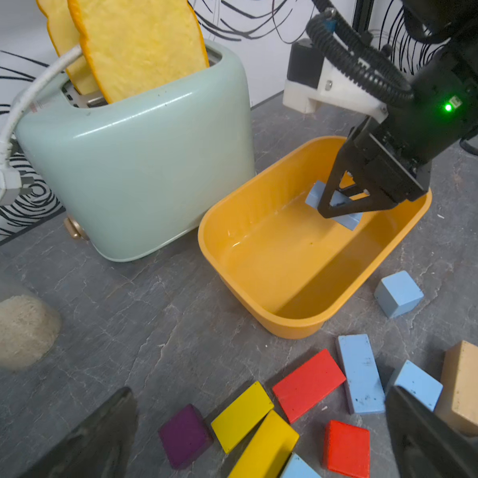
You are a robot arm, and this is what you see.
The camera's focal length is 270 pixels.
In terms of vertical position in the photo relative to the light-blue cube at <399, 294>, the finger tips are further down.
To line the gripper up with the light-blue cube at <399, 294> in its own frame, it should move 135 millimetres right and 74 millimetres down.
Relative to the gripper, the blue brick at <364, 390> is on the right.
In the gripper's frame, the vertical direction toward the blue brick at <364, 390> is down.
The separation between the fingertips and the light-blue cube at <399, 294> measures 214 millimetres.
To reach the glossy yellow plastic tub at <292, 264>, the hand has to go right.
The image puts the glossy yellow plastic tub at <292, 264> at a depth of 317 millimetres.
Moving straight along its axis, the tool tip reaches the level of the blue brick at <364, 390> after 87 millimetres.
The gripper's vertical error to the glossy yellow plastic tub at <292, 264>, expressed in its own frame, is 79 millimetres down.
